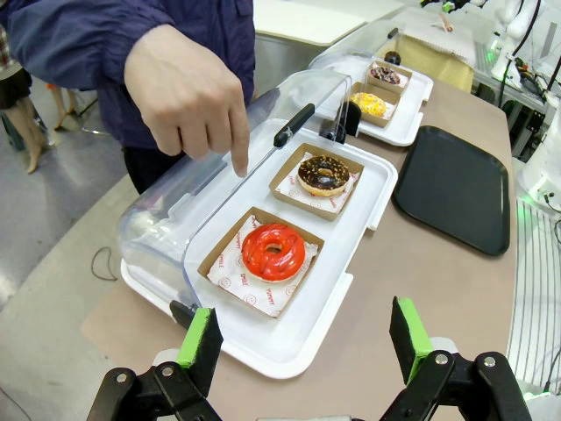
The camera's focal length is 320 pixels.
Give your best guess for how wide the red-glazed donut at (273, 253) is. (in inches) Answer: roughly 3.5 inches
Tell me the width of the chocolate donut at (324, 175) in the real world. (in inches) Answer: roughly 3.7 inches
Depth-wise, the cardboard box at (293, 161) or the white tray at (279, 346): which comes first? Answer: the white tray
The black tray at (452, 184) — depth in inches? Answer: roughly 24.3 inches
